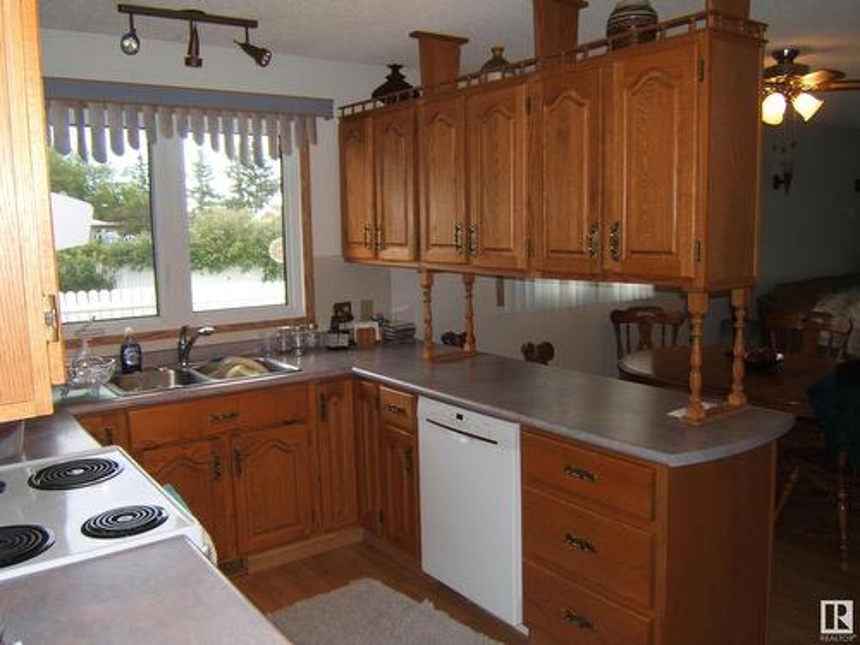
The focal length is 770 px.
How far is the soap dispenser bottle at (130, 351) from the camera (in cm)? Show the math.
Endpoints: (129, 327), (129, 373)
True size ≈ 20.9 cm
Apparent size = 373 - 327 = 46 px
Distance from the camera = focal length * true size / apparent size = 770 * 20.9 / 46 = 349.8 cm
